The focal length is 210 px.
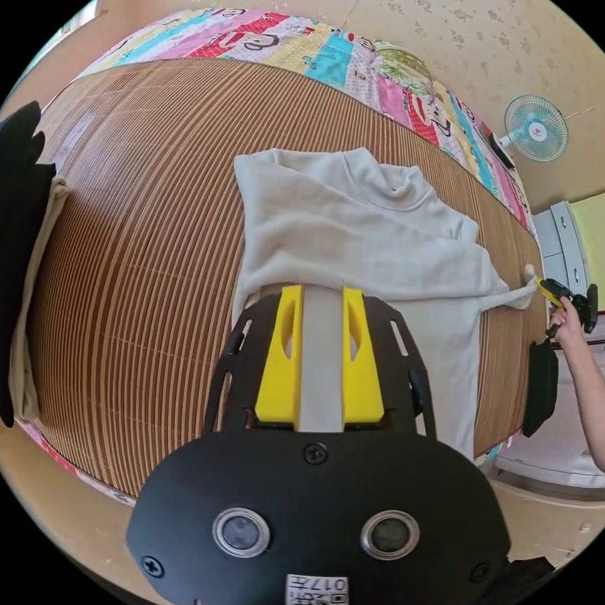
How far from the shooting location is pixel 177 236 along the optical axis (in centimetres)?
22.6

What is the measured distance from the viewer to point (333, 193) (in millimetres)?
279

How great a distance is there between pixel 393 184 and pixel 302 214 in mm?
202

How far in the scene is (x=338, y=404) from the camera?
0.27 meters

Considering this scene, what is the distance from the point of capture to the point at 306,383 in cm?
25.9

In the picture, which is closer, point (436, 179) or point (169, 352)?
point (169, 352)

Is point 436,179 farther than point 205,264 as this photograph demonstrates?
Yes

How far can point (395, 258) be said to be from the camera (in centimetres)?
30.4

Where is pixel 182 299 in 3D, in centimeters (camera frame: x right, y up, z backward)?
(-14.3, 0.3, -22.4)

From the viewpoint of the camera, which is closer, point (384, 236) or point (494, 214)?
point (384, 236)

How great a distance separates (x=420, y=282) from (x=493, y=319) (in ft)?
0.97

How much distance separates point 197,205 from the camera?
0.23 metres

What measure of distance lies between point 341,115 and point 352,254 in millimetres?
323

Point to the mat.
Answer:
(139,227)

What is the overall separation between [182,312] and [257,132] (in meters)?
0.30

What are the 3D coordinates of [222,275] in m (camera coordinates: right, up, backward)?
(-0.097, 0.031, -0.239)

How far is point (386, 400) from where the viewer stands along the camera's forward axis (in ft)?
0.21

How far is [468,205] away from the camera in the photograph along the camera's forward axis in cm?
39.8
